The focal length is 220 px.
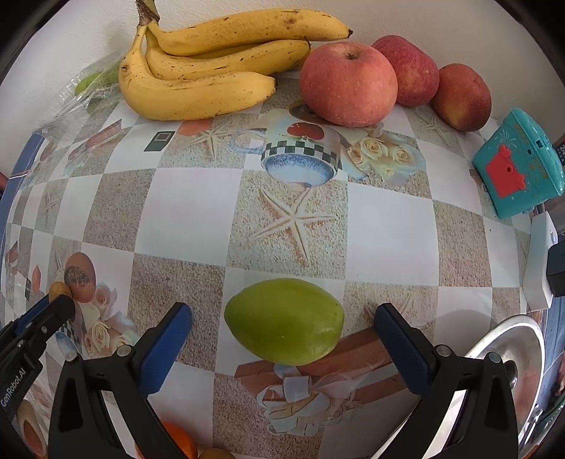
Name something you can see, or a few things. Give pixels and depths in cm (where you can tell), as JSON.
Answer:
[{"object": "green fruit", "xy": [284, 320], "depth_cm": 7.7}, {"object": "metal lid", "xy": [509, 357]}, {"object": "white box", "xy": [538, 261]}, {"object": "orange fruit", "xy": [182, 441]}]

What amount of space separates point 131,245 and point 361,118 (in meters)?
0.17

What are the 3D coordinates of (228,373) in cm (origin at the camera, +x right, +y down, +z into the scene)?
(-2.9, 7.2, 10.1)

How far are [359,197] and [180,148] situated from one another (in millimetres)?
130

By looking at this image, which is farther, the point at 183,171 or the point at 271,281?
the point at 183,171

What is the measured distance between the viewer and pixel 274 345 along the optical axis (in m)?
0.08

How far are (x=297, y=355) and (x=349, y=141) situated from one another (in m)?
0.14

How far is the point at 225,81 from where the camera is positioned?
118mm

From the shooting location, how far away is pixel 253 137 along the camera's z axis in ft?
0.45

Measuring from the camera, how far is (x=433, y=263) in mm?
114

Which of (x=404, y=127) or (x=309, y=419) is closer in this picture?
(x=309, y=419)

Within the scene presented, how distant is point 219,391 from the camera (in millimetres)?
98

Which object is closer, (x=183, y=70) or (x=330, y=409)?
(x=330, y=409)

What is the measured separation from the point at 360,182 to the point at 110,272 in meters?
0.18

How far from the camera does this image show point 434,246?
11.7 centimetres

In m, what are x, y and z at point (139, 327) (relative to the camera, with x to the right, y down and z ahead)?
(-0.089, 0.053, 0.106)

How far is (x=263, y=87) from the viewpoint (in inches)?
4.88

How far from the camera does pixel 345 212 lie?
12.3 cm
